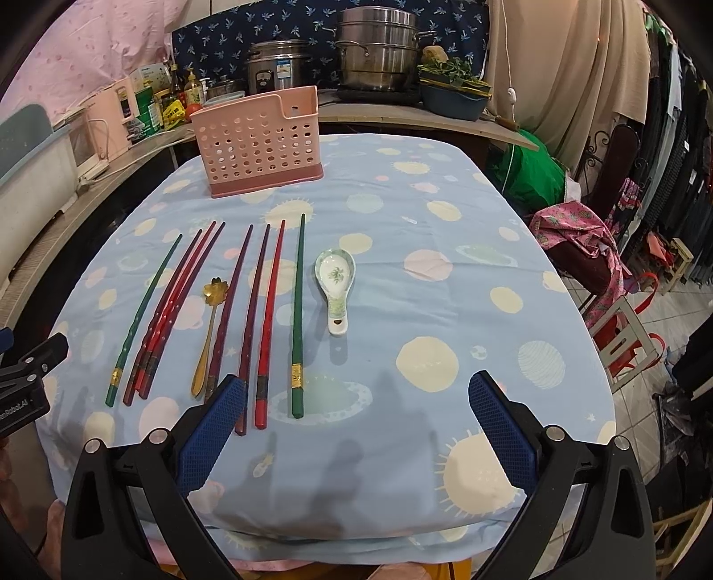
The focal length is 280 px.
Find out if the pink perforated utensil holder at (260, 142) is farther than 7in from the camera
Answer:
Yes.
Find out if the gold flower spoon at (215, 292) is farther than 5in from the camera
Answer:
Yes.
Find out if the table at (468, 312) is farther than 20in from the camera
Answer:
No.
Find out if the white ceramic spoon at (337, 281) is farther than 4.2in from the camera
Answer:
Yes.
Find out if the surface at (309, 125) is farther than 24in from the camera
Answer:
No.
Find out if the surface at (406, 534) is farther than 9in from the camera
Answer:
No.
